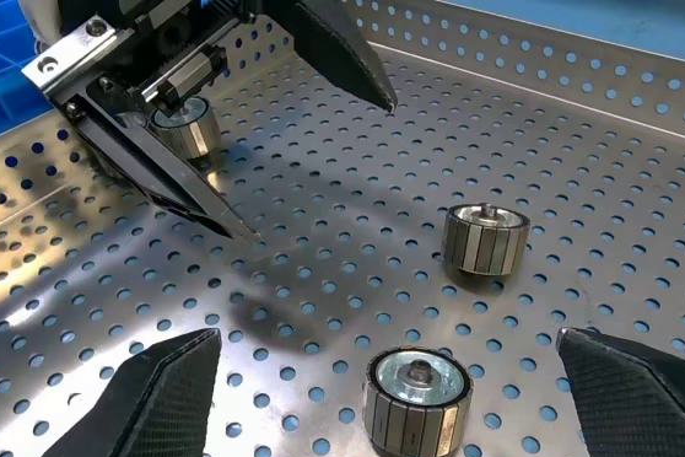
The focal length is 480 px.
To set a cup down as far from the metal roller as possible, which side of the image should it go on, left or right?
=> Left
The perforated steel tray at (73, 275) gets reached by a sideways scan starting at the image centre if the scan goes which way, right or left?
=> Left
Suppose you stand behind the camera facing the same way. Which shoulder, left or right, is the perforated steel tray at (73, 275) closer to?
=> Left
